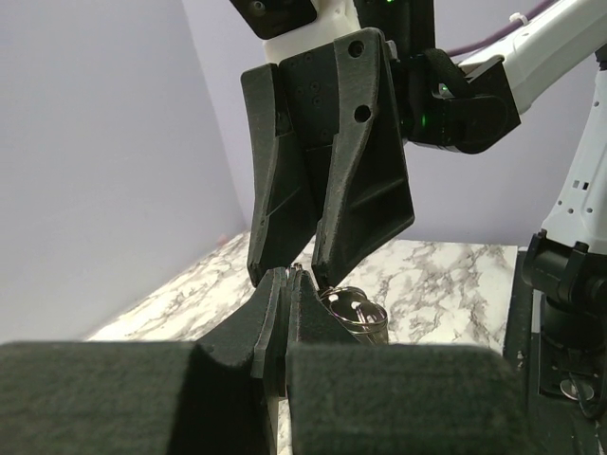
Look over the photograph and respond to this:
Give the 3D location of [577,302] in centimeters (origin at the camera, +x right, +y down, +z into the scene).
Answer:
(29.6, 7.7, 40.2)

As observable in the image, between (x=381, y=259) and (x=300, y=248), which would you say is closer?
(x=300, y=248)

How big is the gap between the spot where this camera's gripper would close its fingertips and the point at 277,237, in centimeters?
3.7

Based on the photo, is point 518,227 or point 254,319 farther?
point 518,227

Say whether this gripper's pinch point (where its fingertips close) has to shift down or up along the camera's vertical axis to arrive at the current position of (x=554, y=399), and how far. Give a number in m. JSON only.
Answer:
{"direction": "down", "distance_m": 0.168}

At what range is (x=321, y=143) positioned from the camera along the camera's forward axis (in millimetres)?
211

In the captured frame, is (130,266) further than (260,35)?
Yes

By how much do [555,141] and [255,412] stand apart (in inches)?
30.07

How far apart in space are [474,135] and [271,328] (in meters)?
0.252

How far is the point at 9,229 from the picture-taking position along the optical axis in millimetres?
613

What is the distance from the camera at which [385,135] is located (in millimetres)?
187

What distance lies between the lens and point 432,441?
0.029 metres

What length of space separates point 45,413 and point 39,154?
30.37 inches

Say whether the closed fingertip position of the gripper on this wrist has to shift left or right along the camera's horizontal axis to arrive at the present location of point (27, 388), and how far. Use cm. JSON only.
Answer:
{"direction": "left", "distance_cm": 1.7}

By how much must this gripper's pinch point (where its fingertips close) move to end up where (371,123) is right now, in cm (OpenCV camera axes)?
(3.7, -6.9, 2.4)

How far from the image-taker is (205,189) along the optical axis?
97.7 cm

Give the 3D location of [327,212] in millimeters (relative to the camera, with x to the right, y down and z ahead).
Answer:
(9, -8, 159)

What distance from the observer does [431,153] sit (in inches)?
29.86

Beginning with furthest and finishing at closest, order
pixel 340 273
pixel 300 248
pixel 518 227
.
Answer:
pixel 518 227 → pixel 300 248 → pixel 340 273

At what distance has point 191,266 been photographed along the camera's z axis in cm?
93.2

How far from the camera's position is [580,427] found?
0.376m

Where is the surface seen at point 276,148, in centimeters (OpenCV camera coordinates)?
(-1.6, -4.3, 19.2)

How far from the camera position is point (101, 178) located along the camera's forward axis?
738 millimetres

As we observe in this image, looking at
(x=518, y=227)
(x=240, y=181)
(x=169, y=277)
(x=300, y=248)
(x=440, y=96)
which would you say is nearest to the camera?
(x=300, y=248)

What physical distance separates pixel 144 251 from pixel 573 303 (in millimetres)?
788

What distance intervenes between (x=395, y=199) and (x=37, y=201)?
2.256 feet

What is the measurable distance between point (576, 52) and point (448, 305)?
0.393m
